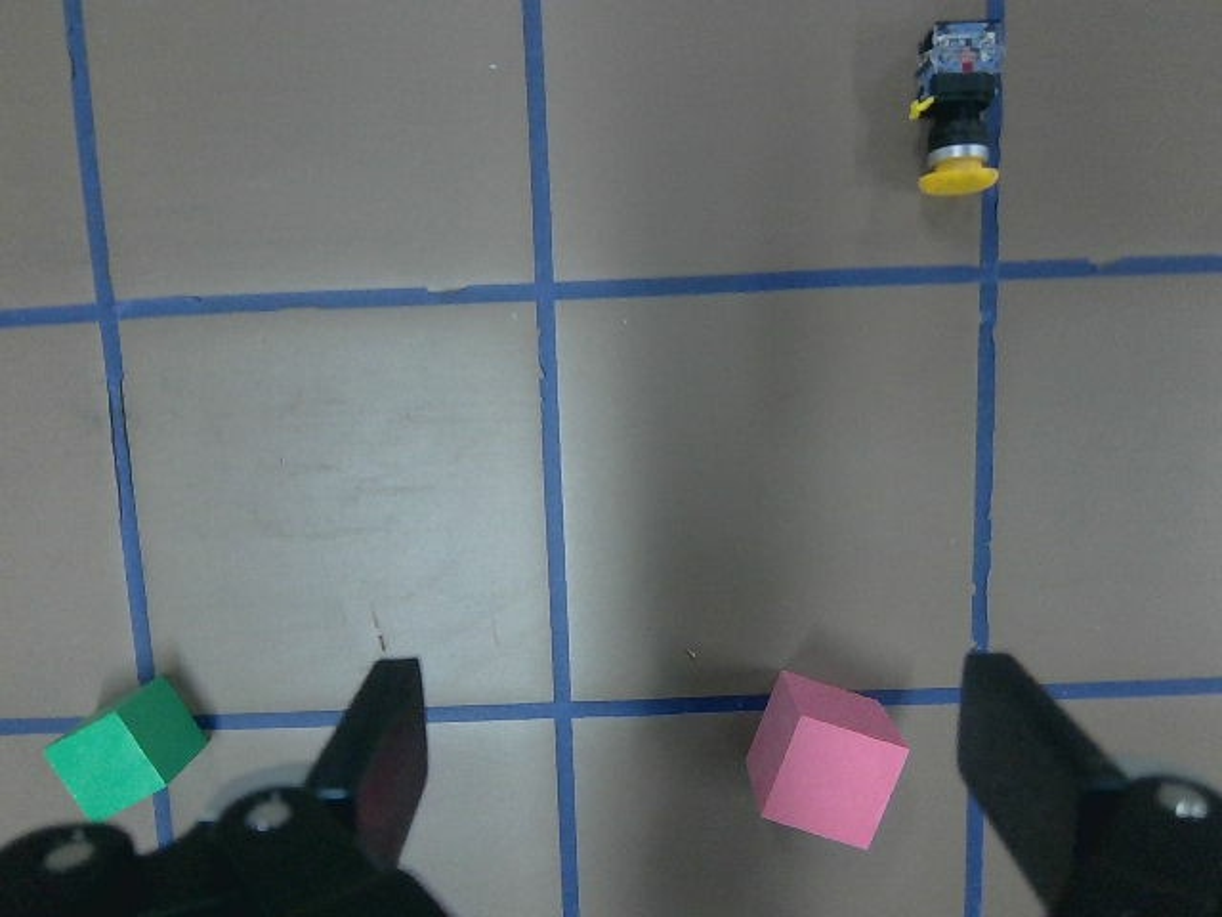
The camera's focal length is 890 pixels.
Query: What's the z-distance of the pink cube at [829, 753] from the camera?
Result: 0.45 m.
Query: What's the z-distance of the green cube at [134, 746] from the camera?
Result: 0.47 m.
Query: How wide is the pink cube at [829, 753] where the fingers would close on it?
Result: I'd say 0.08 m.
